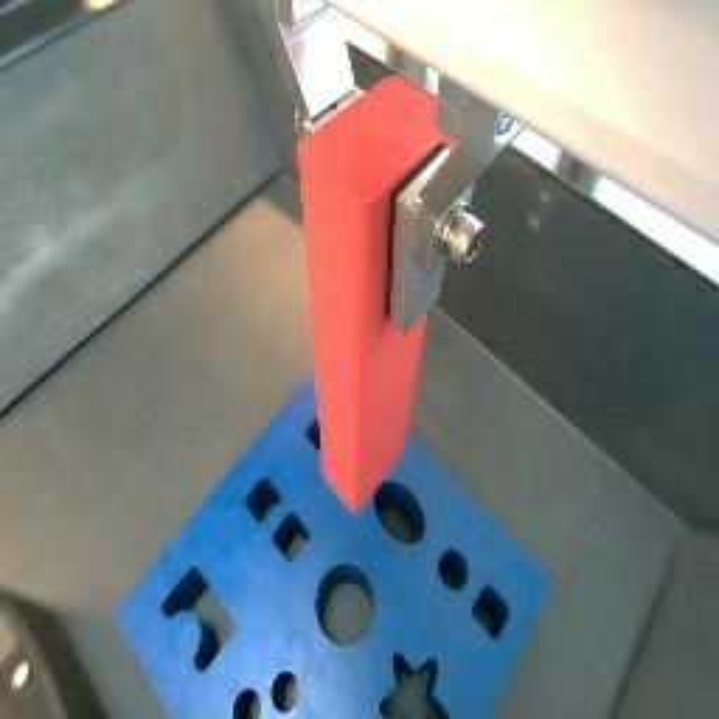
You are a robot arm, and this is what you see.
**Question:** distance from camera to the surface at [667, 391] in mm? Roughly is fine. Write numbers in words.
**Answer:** three hundred fifty millimetres

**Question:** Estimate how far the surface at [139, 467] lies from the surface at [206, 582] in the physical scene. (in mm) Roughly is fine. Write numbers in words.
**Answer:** one hundred nineteen millimetres

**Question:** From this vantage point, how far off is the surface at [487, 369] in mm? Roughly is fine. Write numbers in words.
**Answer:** four hundred fifty-six millimetres

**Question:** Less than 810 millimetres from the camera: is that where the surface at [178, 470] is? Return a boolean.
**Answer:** true

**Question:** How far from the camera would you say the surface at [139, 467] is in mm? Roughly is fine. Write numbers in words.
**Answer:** four hundred fifteen millimetres

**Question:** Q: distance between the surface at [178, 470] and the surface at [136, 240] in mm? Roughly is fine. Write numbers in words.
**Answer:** two hundred ten millimetres

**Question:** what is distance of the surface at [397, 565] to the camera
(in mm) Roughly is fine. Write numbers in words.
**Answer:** three hundred twenty-eight millimetres

